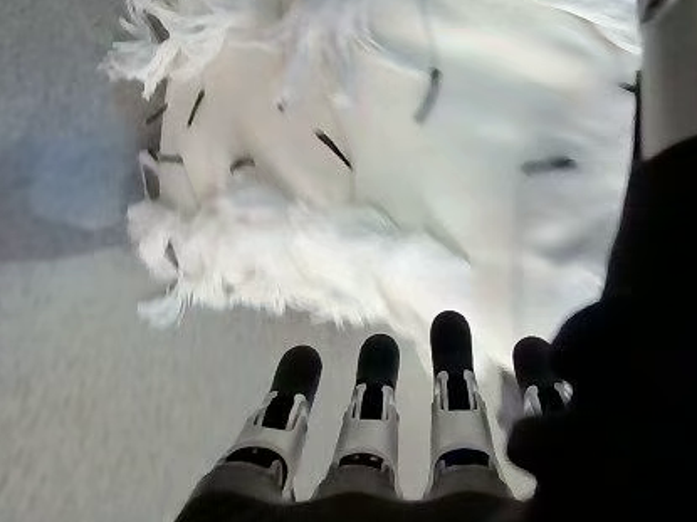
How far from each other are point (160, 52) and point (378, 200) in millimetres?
209

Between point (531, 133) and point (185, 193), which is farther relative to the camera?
point (185, 193)

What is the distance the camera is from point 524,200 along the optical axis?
0.209 metres

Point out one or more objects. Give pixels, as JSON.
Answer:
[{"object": "cushion", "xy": [398, 66]}]

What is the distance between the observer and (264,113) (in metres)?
0.278

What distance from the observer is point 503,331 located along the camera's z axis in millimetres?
226

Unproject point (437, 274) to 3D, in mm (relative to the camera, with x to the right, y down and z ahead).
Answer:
(41, 6, 234)

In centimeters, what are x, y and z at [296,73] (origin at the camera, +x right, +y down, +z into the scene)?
(-2.5, -9.2, 25.1)

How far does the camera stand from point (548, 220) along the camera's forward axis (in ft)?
0.682

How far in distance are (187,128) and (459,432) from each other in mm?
291

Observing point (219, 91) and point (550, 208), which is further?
point (219, 91)

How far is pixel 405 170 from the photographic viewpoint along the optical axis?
0.750 ft

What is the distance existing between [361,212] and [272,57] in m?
0.091

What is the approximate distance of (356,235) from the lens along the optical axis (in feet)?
0.830

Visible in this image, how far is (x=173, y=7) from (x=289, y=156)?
5.35 inches

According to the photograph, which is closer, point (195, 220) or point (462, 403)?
point (462, 403)

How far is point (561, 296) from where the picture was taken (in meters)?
0.212

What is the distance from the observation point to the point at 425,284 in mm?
239
